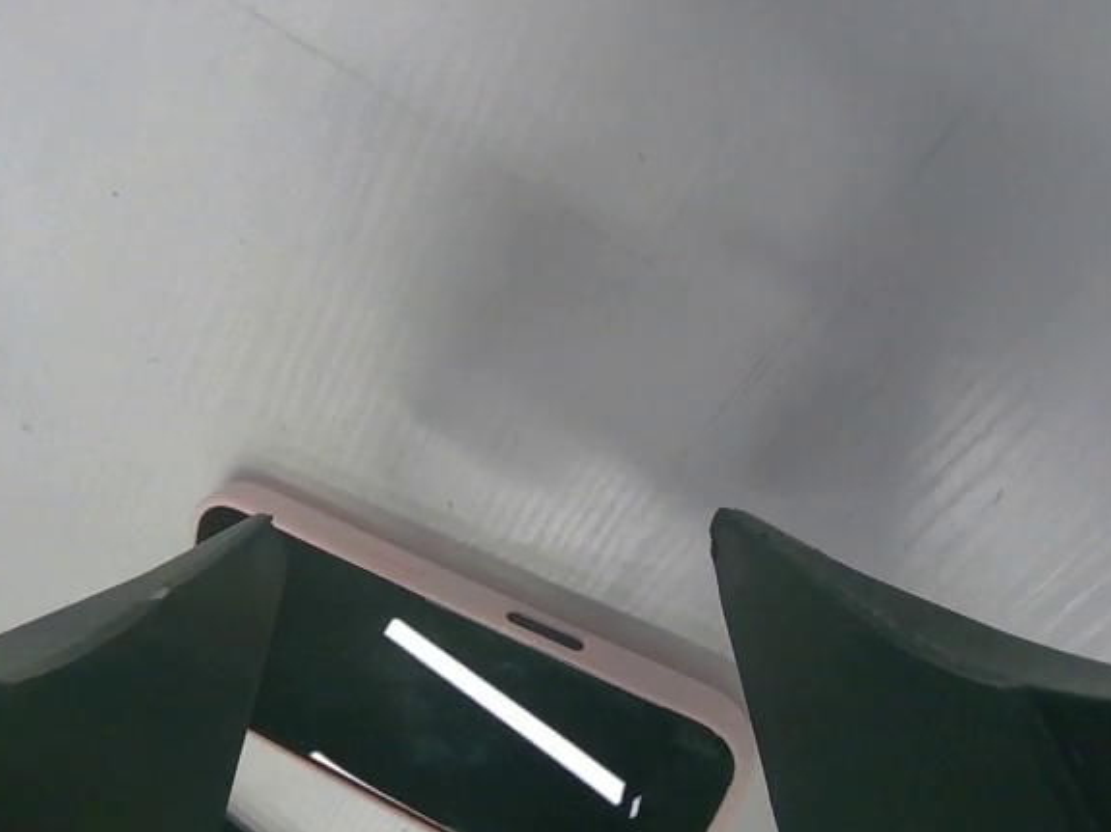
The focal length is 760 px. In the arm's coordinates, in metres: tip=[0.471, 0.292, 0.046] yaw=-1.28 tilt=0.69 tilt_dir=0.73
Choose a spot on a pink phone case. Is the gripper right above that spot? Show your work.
Pink phone case: at (611, 663)
Where the gripper would land: (544, 480)
Offset right in the image ≈ 0.018 m
Offset up in the image ≈ -0.045 m
Image right, in the arm's axes = (cos(yaw), sin(yaw)) = (cos(-1.28), sin(-1.28)) = (0.287, -0.958)
Image up, in the arm's axes = (-sin(yaw), cos(yaw)) = (0.958, 0.287)
Move = offset right · image right + offset up · image up = 0.018 · (0.287, -0.958) + (-0.045) · (0.958, 0.287) = (-0.038, -0.030) m
Target = tip + move = (0.471, 0.292) + (-0.038, -0.030) = (0.433, 0.262) m
Length of the move = √((-0.038)² + (-0.030)²) = 0.048 m
Lined up (within 0.02 m)? 0.048 ≥ 0.02, so no
